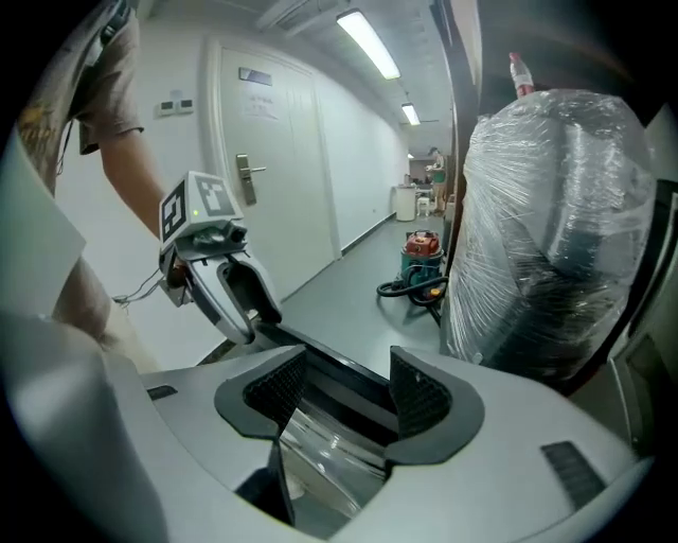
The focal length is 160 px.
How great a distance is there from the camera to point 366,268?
166.9cm

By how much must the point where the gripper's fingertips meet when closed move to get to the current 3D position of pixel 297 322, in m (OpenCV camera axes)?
(-0.361, 0.335, 1.023)

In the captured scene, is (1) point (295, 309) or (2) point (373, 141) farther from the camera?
(2) point (373, 141)

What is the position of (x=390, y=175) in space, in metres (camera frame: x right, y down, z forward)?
(0.941, -2.053, 3.083)

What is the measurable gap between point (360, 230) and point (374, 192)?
2.666ft

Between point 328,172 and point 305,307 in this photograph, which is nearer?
point 305,307

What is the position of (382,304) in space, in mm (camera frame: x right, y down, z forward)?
(274, 257, 1174)

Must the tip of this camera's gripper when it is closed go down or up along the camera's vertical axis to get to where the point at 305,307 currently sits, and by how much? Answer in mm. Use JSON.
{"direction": "down", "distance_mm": 244}

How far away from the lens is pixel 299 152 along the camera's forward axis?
3.756ft

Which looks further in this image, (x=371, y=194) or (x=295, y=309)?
(x=371, y=194)

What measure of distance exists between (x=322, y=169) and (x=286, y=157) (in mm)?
440

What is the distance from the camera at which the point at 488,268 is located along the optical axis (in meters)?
0.371

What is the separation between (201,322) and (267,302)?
112.1cm

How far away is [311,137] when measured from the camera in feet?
3.954

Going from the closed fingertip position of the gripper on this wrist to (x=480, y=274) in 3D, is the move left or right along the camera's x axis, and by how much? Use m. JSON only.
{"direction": "right", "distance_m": 0.429}

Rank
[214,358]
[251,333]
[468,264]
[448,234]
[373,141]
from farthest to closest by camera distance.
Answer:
[373,141] > [448,234] > [214,358] > [468,264] > [251,333]

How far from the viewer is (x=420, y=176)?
384.4 centimetres

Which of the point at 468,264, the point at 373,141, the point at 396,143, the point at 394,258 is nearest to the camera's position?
the point at 468,264

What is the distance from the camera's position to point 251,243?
3.285 ft

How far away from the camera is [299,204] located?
4.221 feet

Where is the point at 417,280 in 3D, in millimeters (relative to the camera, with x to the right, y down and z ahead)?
(522, 71, 1113)

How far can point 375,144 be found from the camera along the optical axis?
2.300m

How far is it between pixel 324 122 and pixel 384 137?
193.1 centimetres

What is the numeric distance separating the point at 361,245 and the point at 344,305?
1.237 meters

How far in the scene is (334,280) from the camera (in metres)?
1.554

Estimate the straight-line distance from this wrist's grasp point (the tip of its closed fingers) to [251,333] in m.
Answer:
0.095

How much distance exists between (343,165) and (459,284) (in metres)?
1.789
